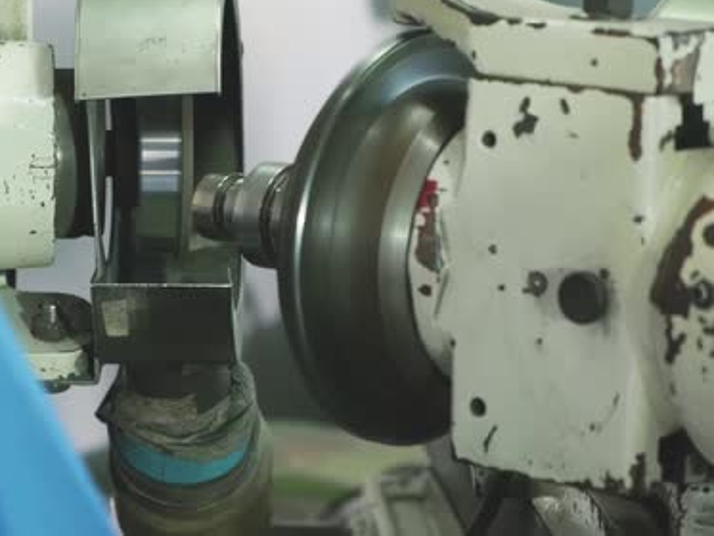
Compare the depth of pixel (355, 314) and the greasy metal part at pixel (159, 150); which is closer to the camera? Pixel (355, 314) is closest.
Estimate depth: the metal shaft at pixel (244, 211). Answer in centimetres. I'd estimate 143.6 centimetres.
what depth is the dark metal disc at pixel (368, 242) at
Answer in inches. Roughly 49.4 inches from the viewpoint.
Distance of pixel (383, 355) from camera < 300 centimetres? Yes.
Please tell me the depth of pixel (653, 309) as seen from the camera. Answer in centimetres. 114.2 centimetres or so.
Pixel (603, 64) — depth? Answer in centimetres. 116.0 centimetres from the camera.
